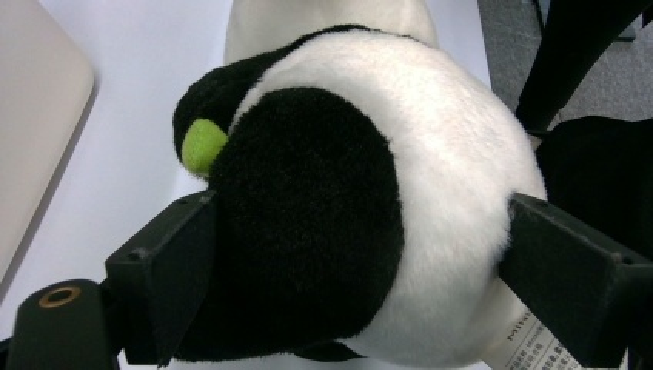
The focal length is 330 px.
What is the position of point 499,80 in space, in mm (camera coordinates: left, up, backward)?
(-557, 329, -1056)

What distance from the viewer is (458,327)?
9.0 cm

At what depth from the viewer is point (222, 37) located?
28.3 cm

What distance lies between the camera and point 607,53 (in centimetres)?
108.1

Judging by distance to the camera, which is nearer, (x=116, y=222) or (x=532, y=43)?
(x=116, y=222)

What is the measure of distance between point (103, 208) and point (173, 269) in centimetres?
20.0

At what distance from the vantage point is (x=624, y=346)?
2.47 inches

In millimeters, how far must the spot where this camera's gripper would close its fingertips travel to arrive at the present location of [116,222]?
190

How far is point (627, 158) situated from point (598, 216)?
2.55 inches

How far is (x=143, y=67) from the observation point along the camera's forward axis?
10.79 inches

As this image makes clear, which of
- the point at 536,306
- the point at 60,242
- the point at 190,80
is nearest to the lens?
the point at 536,306

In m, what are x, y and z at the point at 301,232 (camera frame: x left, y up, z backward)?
(0.007, -0.014, -0.096)

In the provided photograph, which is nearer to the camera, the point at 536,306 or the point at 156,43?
the point at 536,306

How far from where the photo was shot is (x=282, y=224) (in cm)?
9.8

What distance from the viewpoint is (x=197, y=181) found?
0.23 metres

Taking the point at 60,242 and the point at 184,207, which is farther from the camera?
the point at 60,242

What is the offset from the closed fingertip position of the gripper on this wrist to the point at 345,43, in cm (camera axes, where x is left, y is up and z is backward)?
(0.4, 5.5, -0.2)

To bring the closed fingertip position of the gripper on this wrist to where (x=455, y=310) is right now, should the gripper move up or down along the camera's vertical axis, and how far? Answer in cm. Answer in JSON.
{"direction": "down", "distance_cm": 2.6}

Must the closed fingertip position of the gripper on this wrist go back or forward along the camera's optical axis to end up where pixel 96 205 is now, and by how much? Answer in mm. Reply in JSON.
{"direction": "forward", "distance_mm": 117}

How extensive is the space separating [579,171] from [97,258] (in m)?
0.39

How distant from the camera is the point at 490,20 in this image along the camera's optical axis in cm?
115.2

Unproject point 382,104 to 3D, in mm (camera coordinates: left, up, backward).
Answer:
(-18, 25, -103)

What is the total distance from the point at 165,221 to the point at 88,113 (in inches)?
9.62

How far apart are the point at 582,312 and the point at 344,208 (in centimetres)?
5.8

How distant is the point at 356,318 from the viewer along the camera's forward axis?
0.309 ft

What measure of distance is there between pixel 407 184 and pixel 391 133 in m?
0.02

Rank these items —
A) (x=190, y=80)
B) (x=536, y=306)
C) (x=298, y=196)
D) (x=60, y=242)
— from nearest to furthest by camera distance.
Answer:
1. (x=536, y=306)
2. (x=298, y=196)
3. (x=60, y=242)
4. (x=190, y=80)
